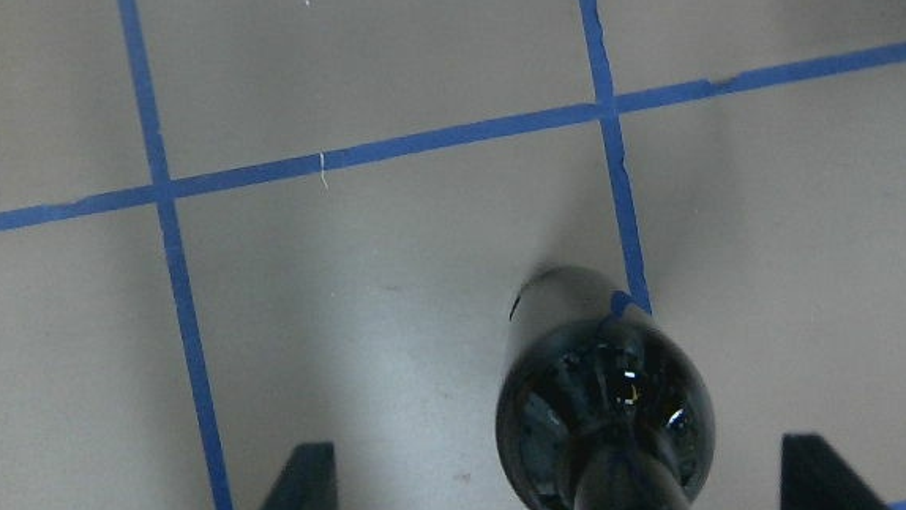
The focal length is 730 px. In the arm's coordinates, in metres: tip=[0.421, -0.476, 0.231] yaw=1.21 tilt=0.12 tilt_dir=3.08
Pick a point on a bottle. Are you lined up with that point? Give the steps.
Bottle: at (602, 412)
Spot straight below the gripper: (546, 375)
Offset right in the picture: about 0.016 m
Offset up in the picture: about -0.008 m
Picture right, in the arm's axes = (cos(yaw), sin(yaw)) = (cos(1.21), sin(1.21)) = (0.353, 0.936)
Picture up, in the arm's axes = (-sin(yaw), cos(yaw)) = (-0.936, 0.353)
Move = offset right * picture right + offset up * picture up = 0.016 * (0.353, 0.936) + (-0.008) * (-0.936, 0.353) = (0.013, 0.012) m
New position = tip + move = (0.421, -0.476) + (0.013, 0.012) = (0.434, -0.464) m
Distance to move = sqrt(0.013^2 + 0.012^2) = 0.018 m
Lined up (within 0.02 m)? 0.018 < 0.02, so yes
